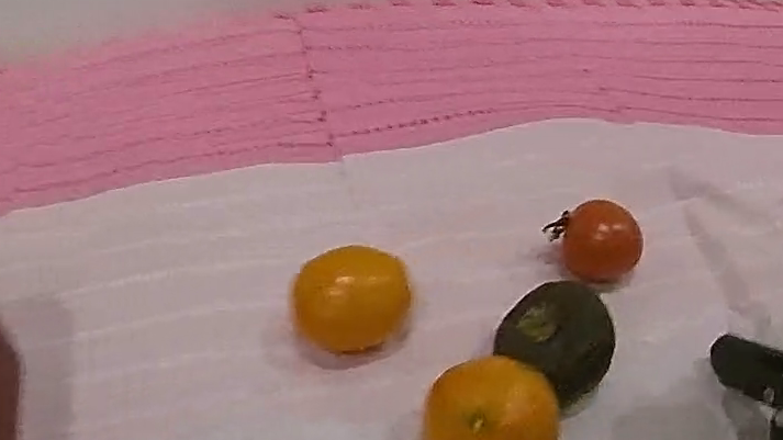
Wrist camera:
1. Moving the red tomato seen at (600, 239) horizontally to reach the orange seen at (349, 293): right or left?
Options: left | right
left
2. Is the orange seen at (349, 293) narrow enough to fit between gripper fingers that open to 20 mm?
Options: Yes | No
No
